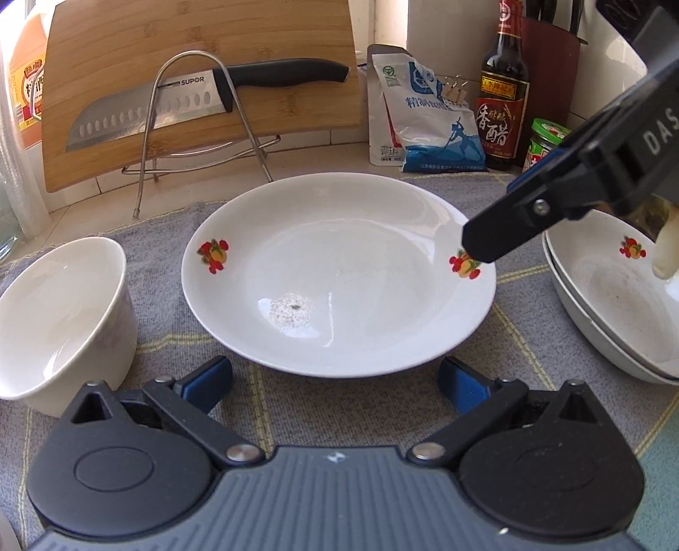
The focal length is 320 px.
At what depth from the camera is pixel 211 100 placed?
246mm

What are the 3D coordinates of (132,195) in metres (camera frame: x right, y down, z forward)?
(-0.242, -0.105, 0.311)

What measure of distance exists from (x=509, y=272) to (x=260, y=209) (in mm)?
188

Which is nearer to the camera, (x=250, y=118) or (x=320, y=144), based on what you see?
(x=250, y=118)

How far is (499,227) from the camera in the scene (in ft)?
0.338

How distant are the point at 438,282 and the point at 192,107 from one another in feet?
0.864

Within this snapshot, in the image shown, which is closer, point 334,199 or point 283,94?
point 334,199

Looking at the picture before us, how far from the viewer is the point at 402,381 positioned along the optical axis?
147 millimetres

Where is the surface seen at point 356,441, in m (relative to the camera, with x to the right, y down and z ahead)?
(0.009, 0.069, 0.127)

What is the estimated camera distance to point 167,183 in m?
0.324

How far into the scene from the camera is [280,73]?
244 millimetres

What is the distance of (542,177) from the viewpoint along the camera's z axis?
7.9 centimetres

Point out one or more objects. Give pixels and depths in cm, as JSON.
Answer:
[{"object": "loose plate", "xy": [340, 276], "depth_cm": 19.8}, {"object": "grey towel", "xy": [501, 339], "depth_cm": 16.5}]

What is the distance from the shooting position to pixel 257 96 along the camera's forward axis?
0.260 metres

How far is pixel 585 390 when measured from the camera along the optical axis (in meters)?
0.071

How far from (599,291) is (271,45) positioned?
0.374 meters

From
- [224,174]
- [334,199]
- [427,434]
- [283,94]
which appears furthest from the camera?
[224,174]

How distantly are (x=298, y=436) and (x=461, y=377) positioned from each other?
74mm
